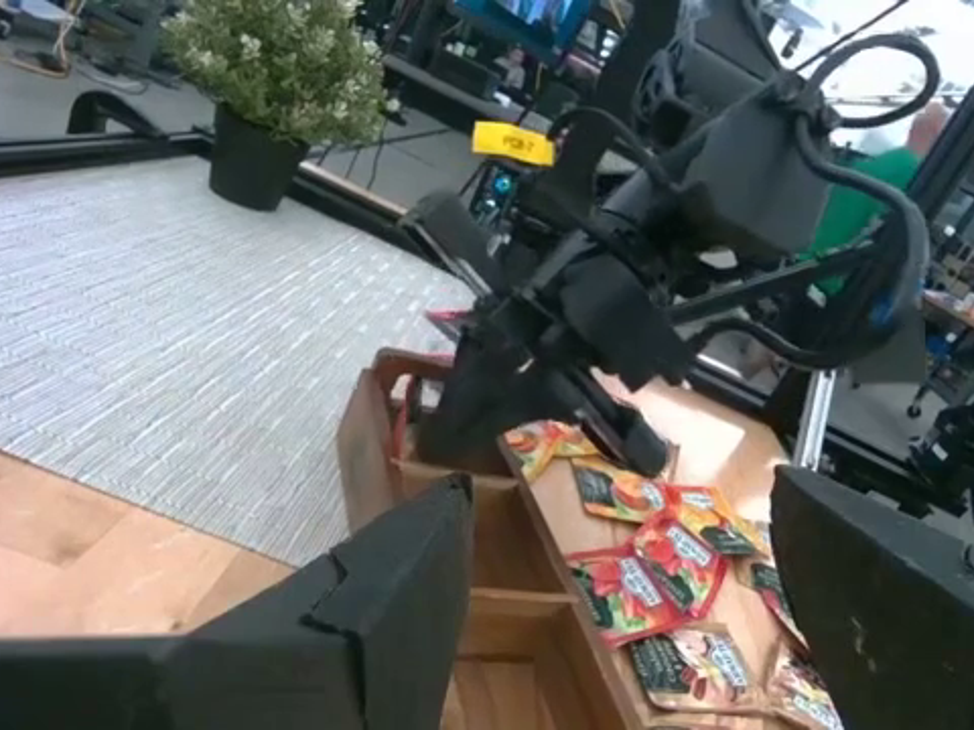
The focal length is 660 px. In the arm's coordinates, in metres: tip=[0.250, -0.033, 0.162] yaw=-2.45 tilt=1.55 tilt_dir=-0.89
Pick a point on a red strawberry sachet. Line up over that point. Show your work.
Red strawberry sachet: pixel (636, 611)
Going straight down, the gripper lands: below the picture
Offset right in the picture ≈ 0.117 m
Offset up in the picture ≈ 0.193 m
Picture right, in the arm's axes = (cos(yaw), sin(yaw)) = (cos(-2.45), sin(-2.45)) = (-0.770, -0.638)
Picture up, in the arm's axes = (-sin(yaw), cos(yaw)) = (0.638, -0.770)
Move = offset right × picture right + offset up × picture up = 0.117 × (-0.770, -0.638) + 0.193 × (0.638, -0.770) = (0.033, -0.223) m
New position = tip + move = (0.250, -0.033) + (0.033, -0.223) = (0.283, -0.256) m
Distance to move = √(0.033² + (-0.223)²) = 0.225 m
Lined up already (within 0.02 m)? 0.225 ≥ 0.02, so no
